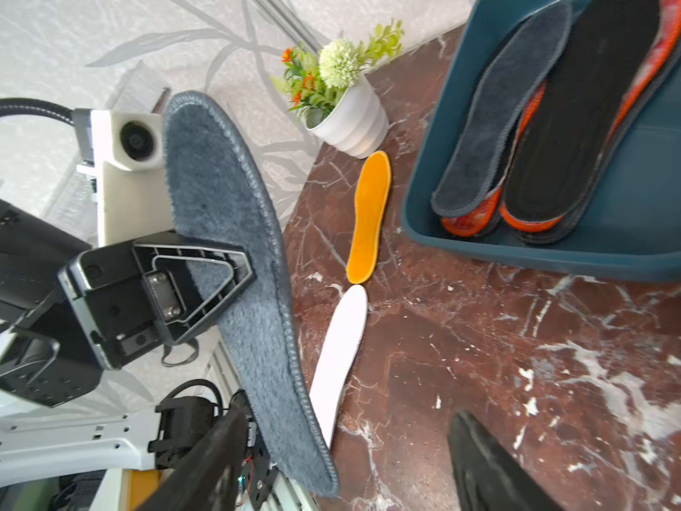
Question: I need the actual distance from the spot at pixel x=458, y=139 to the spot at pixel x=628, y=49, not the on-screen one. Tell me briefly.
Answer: Roughly 15.3 centimetres in a straight line.

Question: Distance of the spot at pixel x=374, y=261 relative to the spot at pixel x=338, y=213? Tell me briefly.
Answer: Close to 16.6 centimetres.

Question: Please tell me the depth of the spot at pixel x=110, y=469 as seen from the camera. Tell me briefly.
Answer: Depth: 36.7 centimetres.

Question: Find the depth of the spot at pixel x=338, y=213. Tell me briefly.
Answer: About 55.8 centimetres.

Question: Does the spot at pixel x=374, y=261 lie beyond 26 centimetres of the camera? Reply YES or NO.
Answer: YES.

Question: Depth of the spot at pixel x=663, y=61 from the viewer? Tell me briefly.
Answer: Somewhere near 23.1 centimetres.

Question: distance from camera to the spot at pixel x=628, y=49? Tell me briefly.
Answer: 24.2 centimetres or so.

